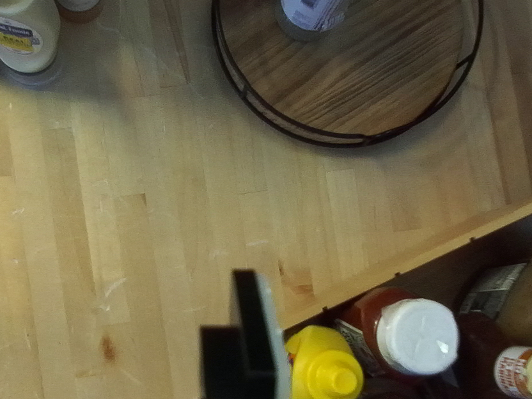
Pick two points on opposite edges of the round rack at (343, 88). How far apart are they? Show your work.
Real size ≈ 24.6 cm
Edges: (215, 48), (479, 48)
Size in the image = 479 - 215 = 264 px
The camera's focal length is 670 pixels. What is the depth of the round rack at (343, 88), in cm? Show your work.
Distance from the camera = focal length · real size / size in the image = 670 · 24.6 / 264 = 62.4 cm
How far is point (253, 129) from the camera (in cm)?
61.8
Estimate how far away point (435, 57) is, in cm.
61.0
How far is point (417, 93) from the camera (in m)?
0.606
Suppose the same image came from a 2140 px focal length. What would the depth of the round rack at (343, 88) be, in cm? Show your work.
Distance from the camera = focal length · real size / size in the image = 2140 · 24.6 / 264 = 199.4 cm
